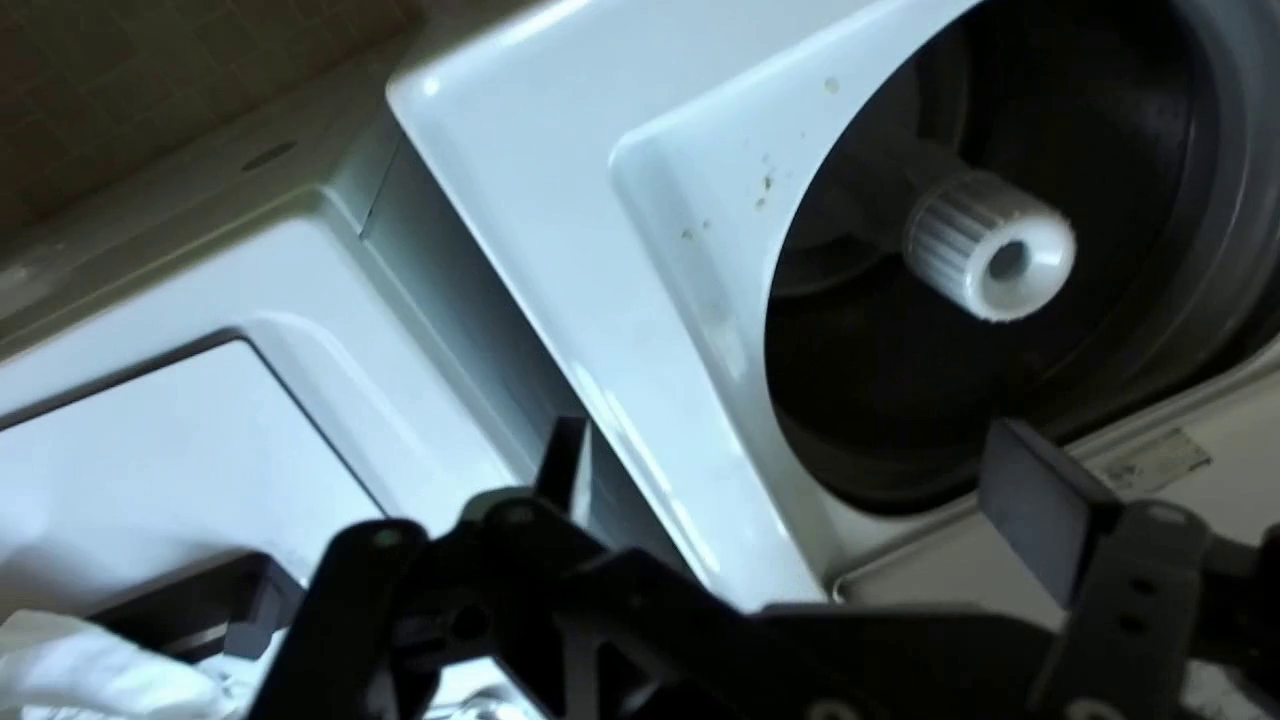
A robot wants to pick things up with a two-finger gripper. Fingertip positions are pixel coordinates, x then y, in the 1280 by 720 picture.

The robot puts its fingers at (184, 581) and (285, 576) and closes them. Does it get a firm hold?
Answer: No

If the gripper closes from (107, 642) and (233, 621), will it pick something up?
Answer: No

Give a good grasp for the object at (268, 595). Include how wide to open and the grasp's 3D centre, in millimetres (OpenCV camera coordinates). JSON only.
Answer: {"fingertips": [[197, 602], [296, 611]], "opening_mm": 57, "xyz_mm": [-251, 156, 466]}

